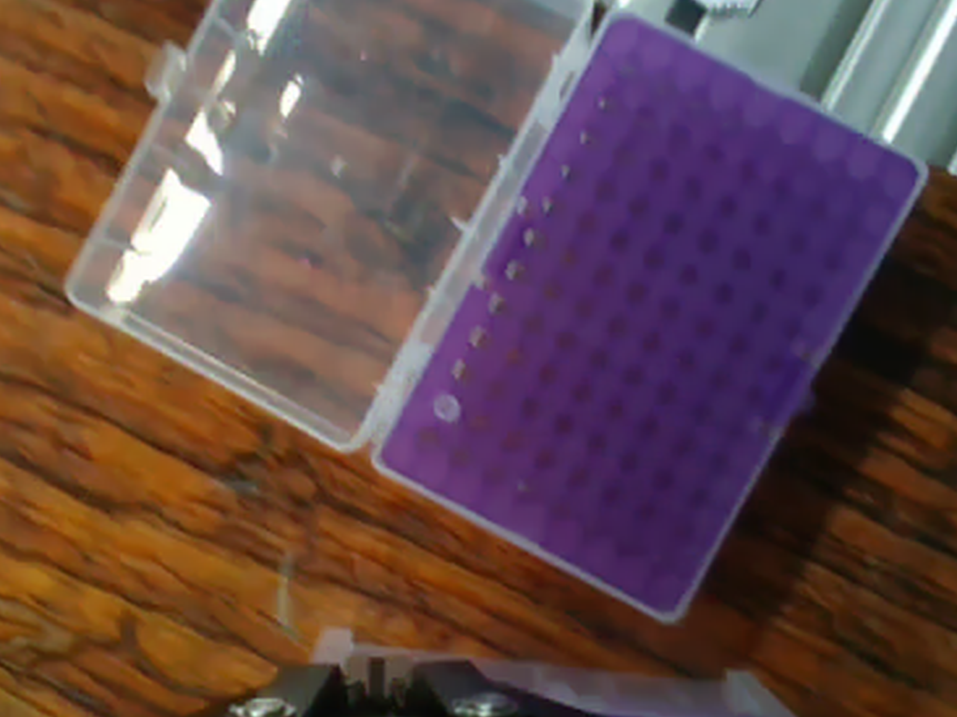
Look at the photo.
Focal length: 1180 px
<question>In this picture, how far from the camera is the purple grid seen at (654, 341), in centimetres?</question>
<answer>About 27.5 cm from the camera.</answer>
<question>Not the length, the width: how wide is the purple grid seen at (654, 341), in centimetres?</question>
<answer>Just about 7.8 cm.</answer>
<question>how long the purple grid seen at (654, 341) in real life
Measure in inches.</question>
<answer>Roughly 4.6 in at its longest.</answer>
